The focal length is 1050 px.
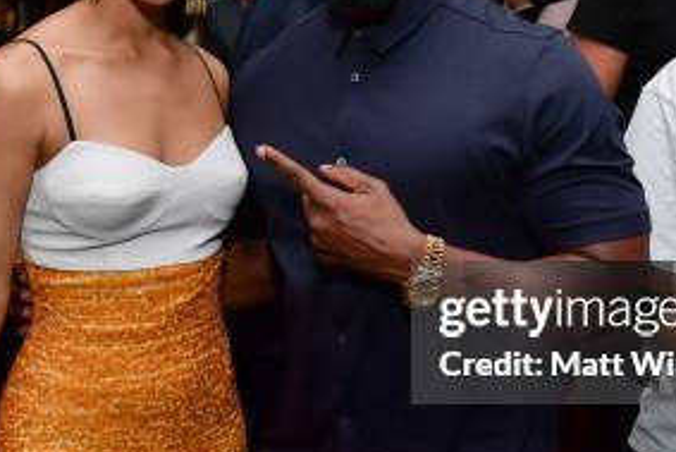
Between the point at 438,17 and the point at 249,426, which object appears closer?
the point at 438,17

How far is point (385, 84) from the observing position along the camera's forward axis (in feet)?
4.84

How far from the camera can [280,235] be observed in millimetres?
1604

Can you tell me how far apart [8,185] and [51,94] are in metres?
0.15

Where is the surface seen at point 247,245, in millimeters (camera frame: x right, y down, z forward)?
(-175, 36, 2008)

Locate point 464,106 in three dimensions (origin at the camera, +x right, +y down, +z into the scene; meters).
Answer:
(0.17, -0.16, 1.42)

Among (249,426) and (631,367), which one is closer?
(631,367)

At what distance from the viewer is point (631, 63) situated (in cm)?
285

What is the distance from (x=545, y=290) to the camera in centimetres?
147

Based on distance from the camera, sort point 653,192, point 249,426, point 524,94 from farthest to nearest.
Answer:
1. point 249,426
2. point 653,192
3. point 524,94

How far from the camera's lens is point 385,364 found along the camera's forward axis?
1528mm

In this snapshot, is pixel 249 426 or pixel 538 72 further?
pixel 249 426

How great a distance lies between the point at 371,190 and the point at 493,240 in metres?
0.20

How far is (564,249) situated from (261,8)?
3.10 feet

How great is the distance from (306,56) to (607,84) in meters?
1.50

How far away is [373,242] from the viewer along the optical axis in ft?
4.61

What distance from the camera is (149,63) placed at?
5.47ft

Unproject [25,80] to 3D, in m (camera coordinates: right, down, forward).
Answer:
(-0.45, -0.21, 1.46)

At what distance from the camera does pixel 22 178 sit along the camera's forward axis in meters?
1.47

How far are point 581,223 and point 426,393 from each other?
33 cm

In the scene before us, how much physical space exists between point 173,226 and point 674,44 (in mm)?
1669

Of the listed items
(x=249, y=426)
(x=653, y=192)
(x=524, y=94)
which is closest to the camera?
(x=524, y=94)

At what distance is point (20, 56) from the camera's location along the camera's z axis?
148 cm
